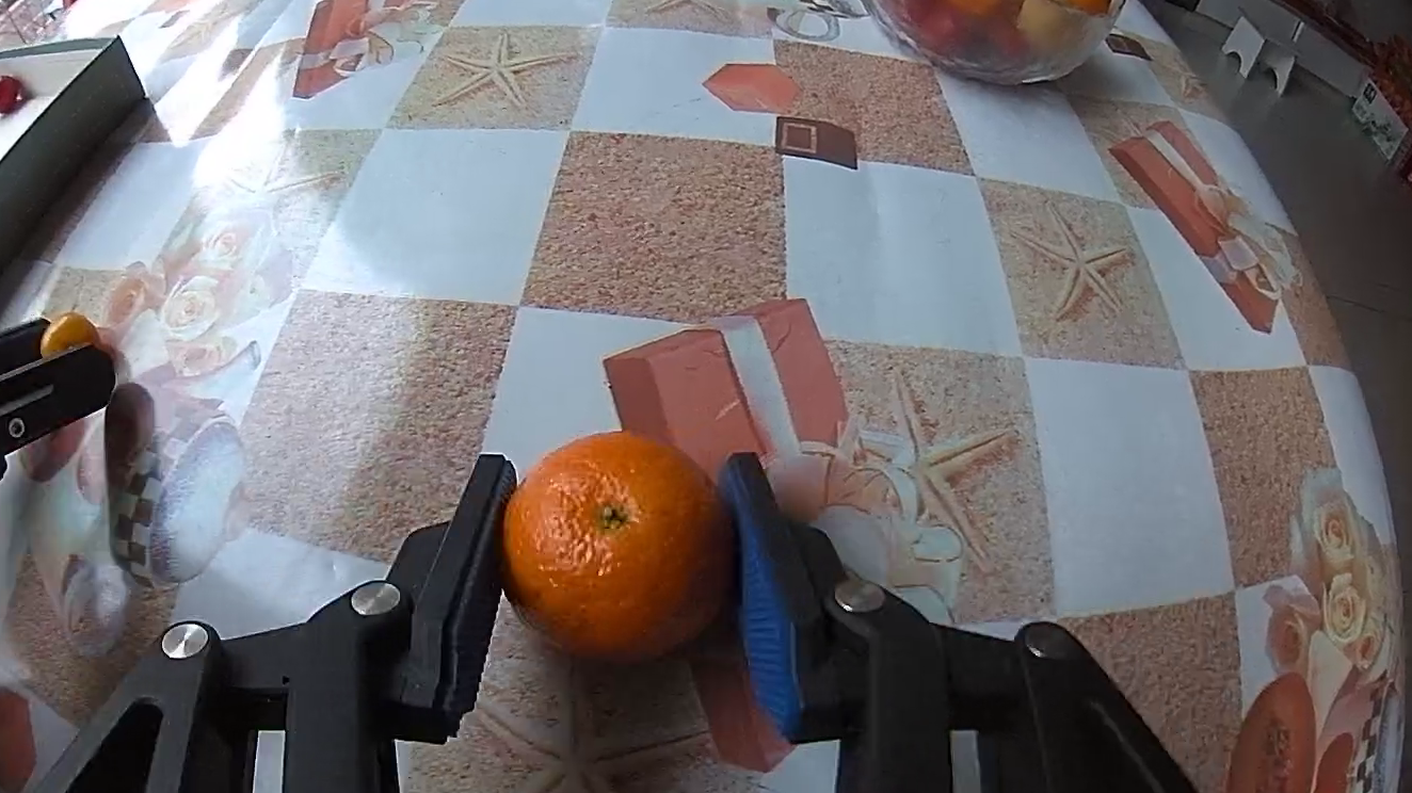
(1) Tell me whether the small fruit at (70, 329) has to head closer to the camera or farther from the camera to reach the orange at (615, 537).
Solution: Closer.
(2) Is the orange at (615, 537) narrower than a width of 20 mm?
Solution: Nope.
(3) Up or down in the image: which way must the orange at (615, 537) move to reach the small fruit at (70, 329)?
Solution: Up.
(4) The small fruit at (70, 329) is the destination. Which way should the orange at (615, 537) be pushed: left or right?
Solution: Left.
